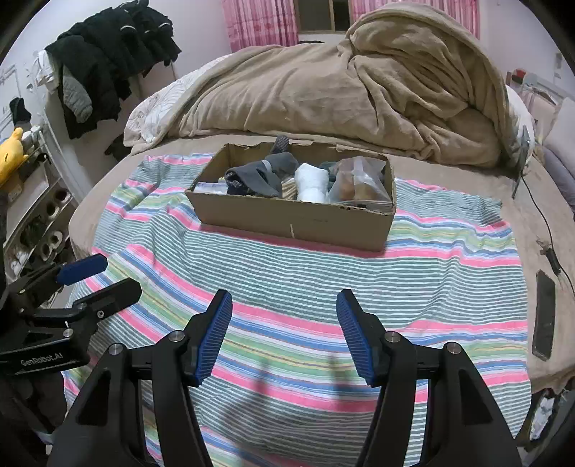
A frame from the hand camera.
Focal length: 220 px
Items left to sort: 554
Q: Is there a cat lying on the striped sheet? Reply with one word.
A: No
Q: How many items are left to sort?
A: There are 554 items left to sort.
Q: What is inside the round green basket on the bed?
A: The container on the bed is a rectangular brown cardboard box, not a round green basket, and it holds cloth items.
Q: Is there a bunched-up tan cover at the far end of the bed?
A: Yes, a bunched-up tan cover lies at the far end of the bed.
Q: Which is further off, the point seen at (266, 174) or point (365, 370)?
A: the point seen at (266, 174)
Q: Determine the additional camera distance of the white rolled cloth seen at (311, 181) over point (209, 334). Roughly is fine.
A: approximately 18 cm
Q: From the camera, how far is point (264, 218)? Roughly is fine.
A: approximately 26 cm
